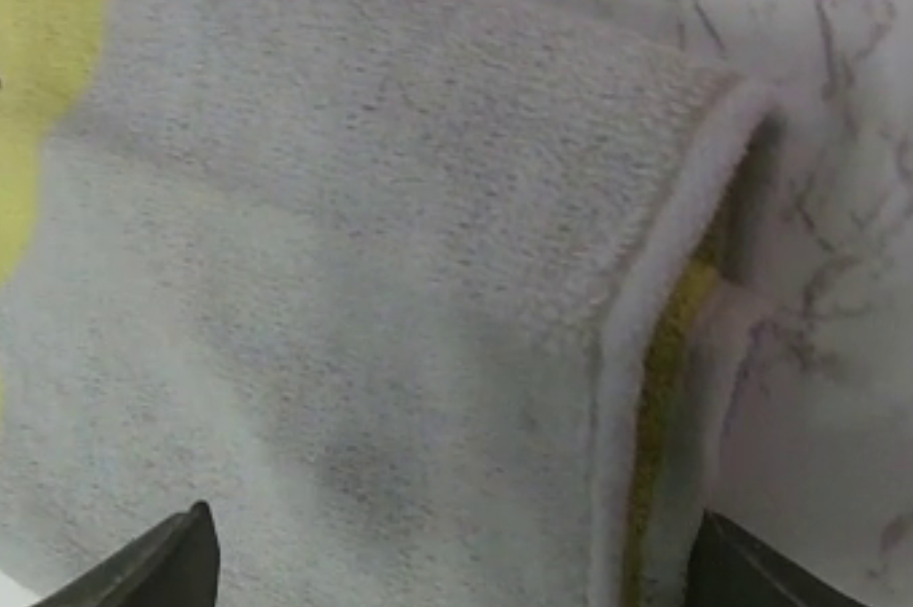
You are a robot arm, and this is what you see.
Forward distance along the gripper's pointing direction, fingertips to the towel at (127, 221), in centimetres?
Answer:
around 5.5 centimetres
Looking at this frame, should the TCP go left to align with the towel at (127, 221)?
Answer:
yep
